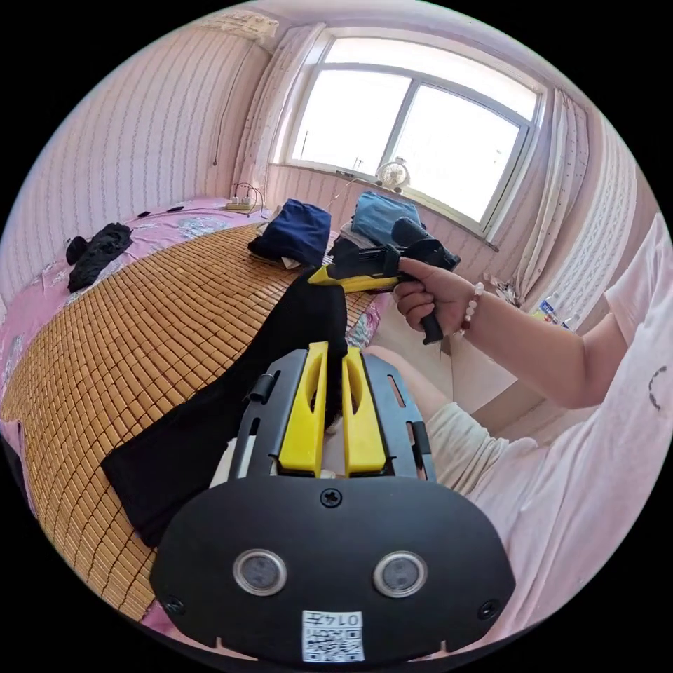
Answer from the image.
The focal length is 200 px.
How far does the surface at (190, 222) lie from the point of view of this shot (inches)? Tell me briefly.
The camera sees the surface at (190, 222) at a depth of 30.9 inches.
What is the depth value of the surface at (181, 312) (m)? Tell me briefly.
From the viewpoint of this photo, the surface at (181, 312) is 0.395 metres away.
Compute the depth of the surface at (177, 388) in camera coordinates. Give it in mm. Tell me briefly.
In camera coordinates, the surface at (177, 388) has a depth of 274 millimetres.
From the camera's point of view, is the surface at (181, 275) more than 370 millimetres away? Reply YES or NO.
YES
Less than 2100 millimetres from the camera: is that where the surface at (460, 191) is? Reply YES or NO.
YES
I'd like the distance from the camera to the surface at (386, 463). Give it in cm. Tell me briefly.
Relative to the camera, the surface at (386, 463) sits at a depth of 6.2 centimetres.
